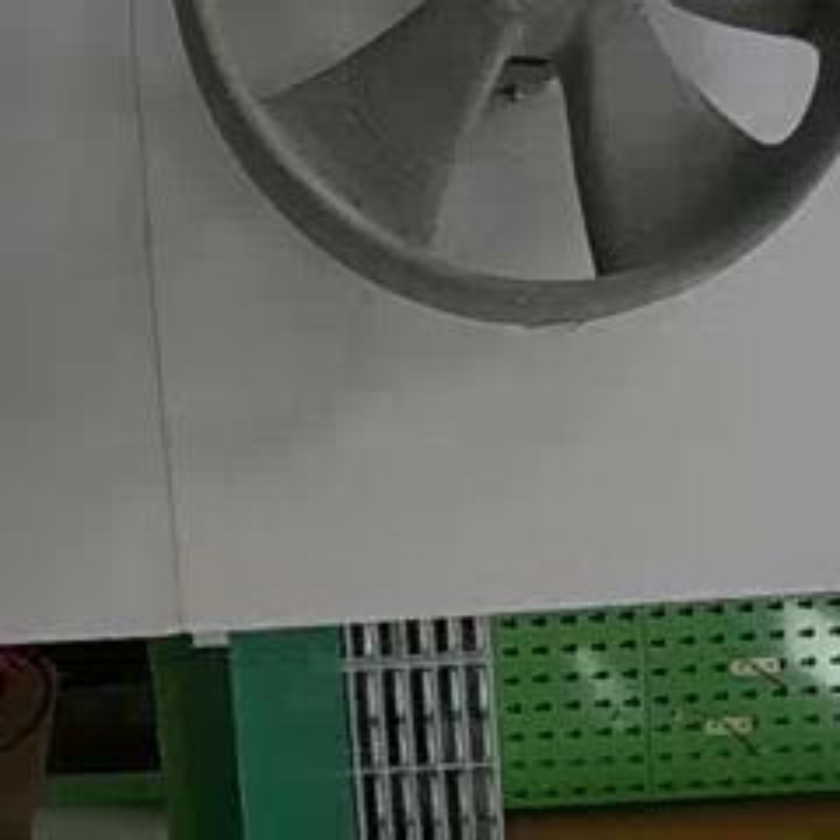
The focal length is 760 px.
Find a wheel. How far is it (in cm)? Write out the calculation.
Position in the image: (348, 145)
Edges: (243, 162), (831, 162)
Size in the image = 831 - 243 = 588 px
Real size ≈ 23.4 cm
Distance from the camera = focal length * real size / size in the image = 760 * 23.4 / 588 = 30.2 cm
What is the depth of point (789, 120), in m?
0.386
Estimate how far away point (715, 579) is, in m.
0.401
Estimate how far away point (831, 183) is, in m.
0.387
